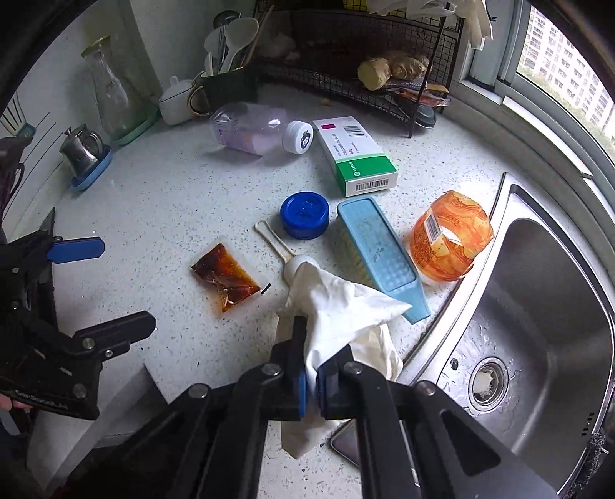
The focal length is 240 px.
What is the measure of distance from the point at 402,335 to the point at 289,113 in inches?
13.85

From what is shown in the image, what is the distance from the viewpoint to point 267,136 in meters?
0.24

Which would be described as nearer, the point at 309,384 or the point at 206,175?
the point at 309,384

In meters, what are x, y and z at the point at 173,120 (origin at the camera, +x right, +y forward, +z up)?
(-0.259, 0.329, 0.268)

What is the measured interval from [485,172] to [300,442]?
0.39 m

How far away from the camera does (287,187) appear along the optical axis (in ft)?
0.81

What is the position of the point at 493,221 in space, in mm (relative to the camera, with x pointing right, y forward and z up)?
(220, 216, 48)

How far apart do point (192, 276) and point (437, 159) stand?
335 mm

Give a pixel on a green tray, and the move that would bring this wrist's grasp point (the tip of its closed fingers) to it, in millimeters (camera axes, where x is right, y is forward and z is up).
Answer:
[140,132], offset (-374, 223, 321)

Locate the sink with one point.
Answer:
[538, 307]

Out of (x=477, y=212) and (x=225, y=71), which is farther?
(x=225, y=71)

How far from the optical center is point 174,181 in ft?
0.89

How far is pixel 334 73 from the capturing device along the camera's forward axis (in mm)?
307

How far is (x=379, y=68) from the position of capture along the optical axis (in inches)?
8.61

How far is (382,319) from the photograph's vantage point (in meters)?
0.10

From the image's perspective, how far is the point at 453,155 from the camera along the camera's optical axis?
273mm

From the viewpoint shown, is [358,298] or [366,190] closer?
[358,298]

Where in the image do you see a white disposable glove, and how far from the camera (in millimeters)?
(338, 307), 95 millimeters

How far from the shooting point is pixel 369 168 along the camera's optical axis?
21.8 cm

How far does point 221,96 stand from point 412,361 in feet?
1.43
